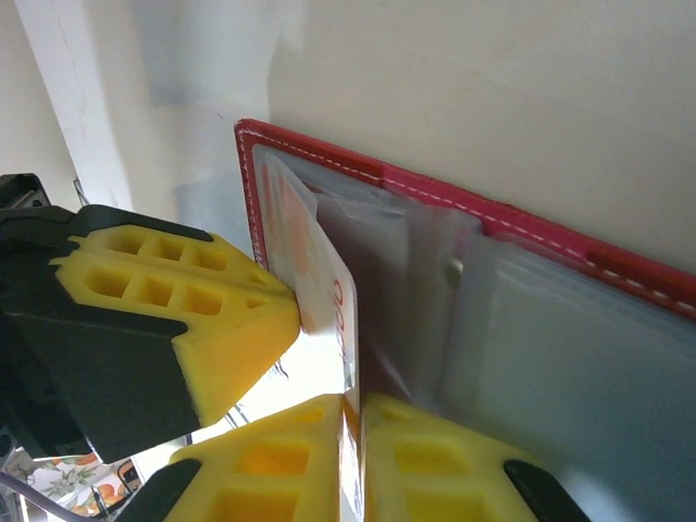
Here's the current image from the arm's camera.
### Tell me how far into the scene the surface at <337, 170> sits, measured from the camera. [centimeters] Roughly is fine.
About 10 centimeters from the camera.

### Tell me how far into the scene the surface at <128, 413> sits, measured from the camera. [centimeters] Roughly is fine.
About 11 centimeters from the camera.

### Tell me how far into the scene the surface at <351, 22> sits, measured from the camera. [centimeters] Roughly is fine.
About 8 centimeters from the camera.

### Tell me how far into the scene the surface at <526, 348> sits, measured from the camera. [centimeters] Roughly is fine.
About 7 centimeters from the camera.

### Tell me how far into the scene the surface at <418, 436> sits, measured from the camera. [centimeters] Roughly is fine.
About 7 centimeters from the camera.

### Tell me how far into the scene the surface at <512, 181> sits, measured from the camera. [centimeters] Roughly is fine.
About 7 centimeters from the camera.

